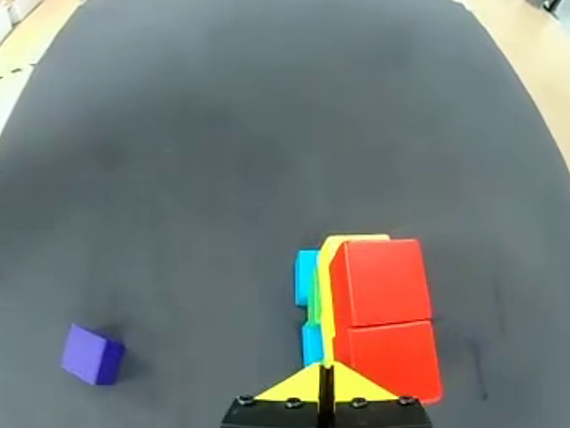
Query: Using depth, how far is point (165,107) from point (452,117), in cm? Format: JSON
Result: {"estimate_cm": 29.0}
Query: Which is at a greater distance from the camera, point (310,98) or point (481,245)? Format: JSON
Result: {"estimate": "point (310,98)"}
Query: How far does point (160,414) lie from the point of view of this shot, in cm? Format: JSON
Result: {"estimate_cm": 18.2}
